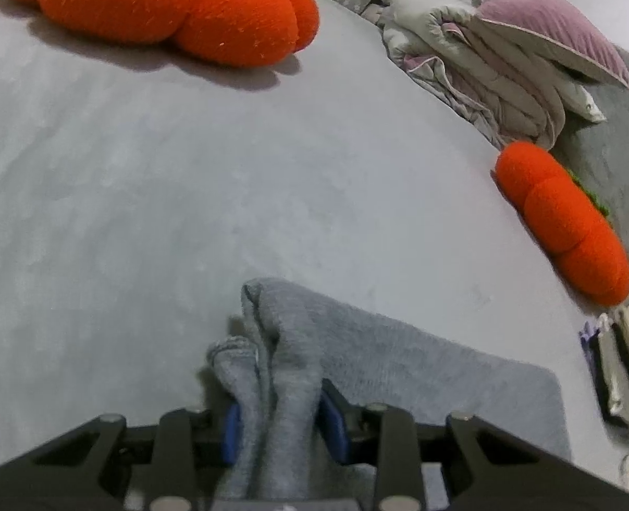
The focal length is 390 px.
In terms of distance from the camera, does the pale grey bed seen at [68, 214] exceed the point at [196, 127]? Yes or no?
No

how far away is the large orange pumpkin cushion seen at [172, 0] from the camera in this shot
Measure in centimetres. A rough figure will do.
About 25 cm

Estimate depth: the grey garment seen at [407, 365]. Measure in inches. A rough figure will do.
About 7 in

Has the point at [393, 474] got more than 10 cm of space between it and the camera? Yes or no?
No

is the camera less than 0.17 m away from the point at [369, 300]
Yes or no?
No

